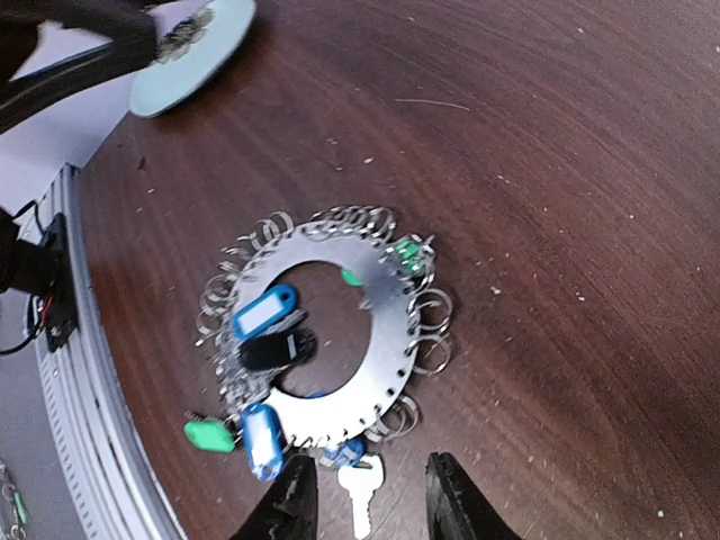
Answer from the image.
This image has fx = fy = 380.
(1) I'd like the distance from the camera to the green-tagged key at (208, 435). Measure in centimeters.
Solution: Somewhere near 23 cm.
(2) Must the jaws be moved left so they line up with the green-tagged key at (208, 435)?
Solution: yes
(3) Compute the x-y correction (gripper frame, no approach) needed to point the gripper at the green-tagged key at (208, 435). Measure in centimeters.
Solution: Shift 11 cm left and 11 cm down.
